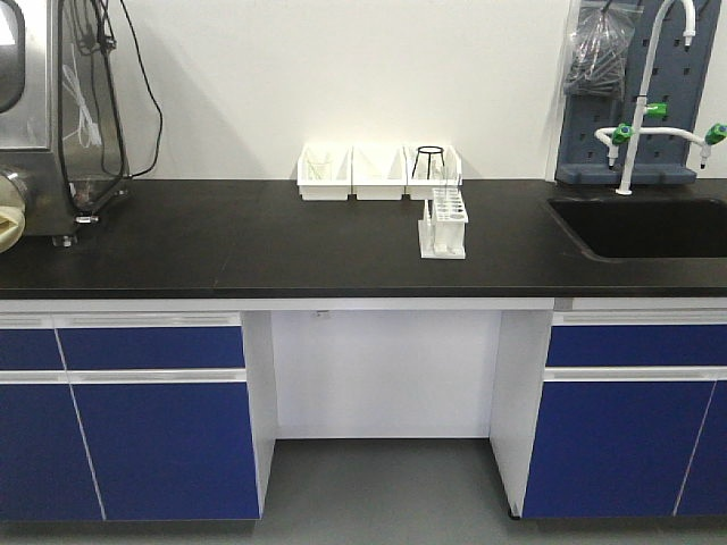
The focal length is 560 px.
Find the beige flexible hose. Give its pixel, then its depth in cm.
(13, 211), 122.6 cm
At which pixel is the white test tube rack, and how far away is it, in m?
(442, 229), 1.262 m
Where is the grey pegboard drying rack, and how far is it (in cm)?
(678, 72), 163.2 cm
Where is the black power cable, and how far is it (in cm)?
(107, 56), 164.9 cm
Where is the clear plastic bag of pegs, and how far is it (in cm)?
(601, 32), 158.0 cm
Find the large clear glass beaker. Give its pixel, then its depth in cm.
(318, 169), 172.4 cm
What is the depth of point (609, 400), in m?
1.286
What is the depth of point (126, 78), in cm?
170.0
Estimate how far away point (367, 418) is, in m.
1.746
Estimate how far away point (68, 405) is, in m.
1.297
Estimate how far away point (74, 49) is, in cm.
162.2
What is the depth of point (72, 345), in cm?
122.6
